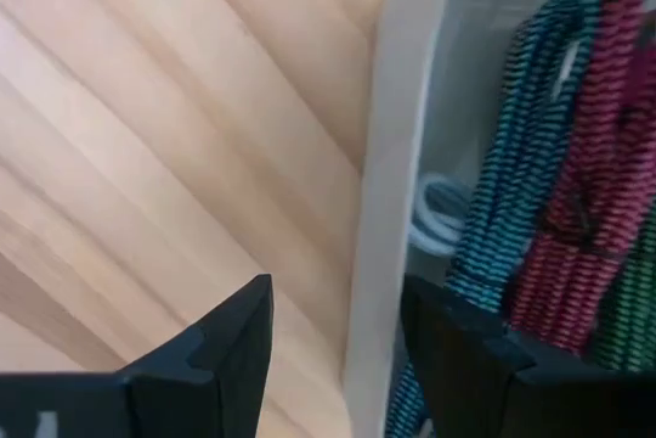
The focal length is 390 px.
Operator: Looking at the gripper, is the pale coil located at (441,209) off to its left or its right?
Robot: right
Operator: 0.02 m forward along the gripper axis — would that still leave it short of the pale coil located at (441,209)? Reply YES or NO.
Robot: YES
